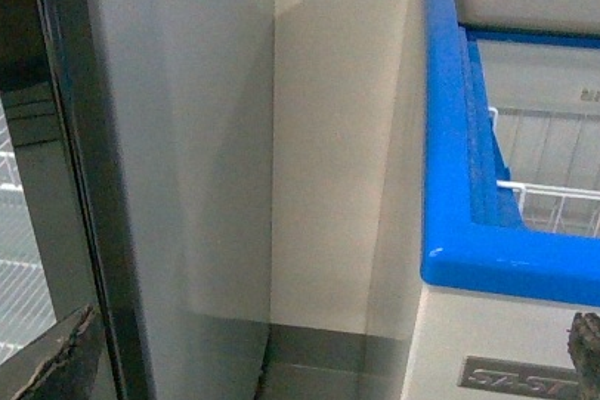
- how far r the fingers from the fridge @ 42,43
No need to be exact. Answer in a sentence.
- Measured at the fingertips, my distance to the fridge @ 42,43 is 215 mm.
